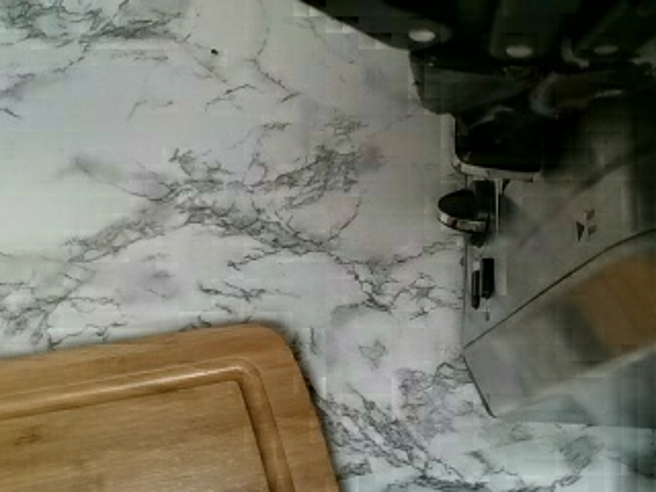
**How far does the surface at [593, 181] lie from the point of view of this shot? Tell me briefly.**
6.3 inches.

**Estimate depth: the surface at [3, 95]. Tell me briefly.**
Somewhere near 13.0 inches.

**Measure how far the surface at [519, 365] and the surface at [290, 433] are from each other. Tell me briefly.**
About 3.9 inches.

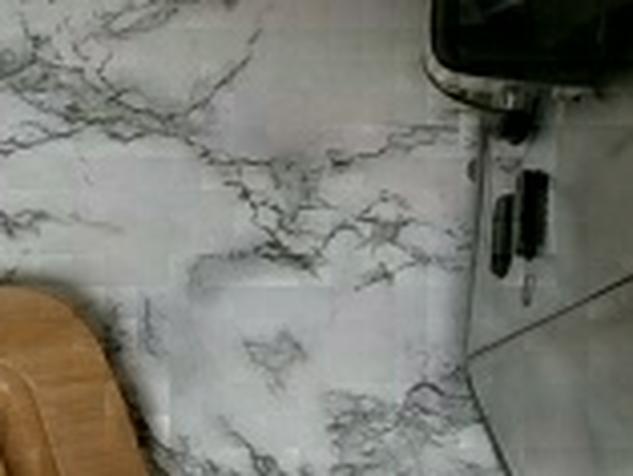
**How far does the surface at [203, 320] lie from the point of view of this shot? Tell me briefly.**
10.7 inches.

**Estimate depth: the surface at [199, 280]. Tell me briefly.**
Somewhere near 10.8 inches.

**Measure how far the surface at [199, 280] and the surface at [566, 235] are from each other. Tell me briefly.**
About 3.9 inches.

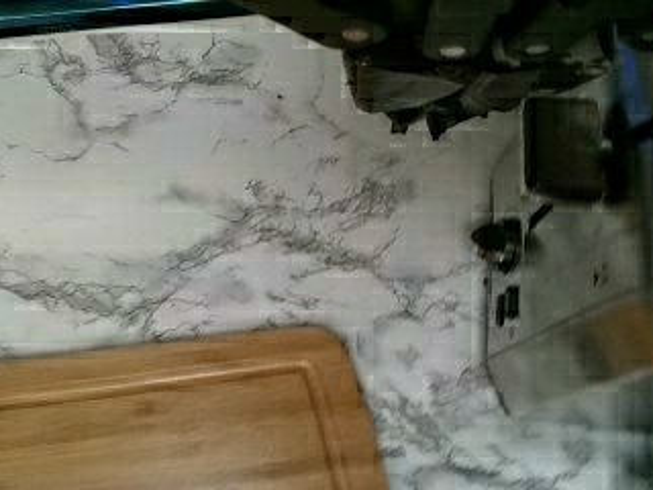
**How far does the surface at [333, 103] lie from the point of view of this shot? Tell me briefly.**
15.9 inches.

**Estimate depth: the surface at [47, 421]. Tell me briefly.**
Somewhere near 12.3 inches.

**Measure how far the surface at [603, 119] and the surface at [117, 360] are from each other. Tell me briefly.**
About 9.9 inches.

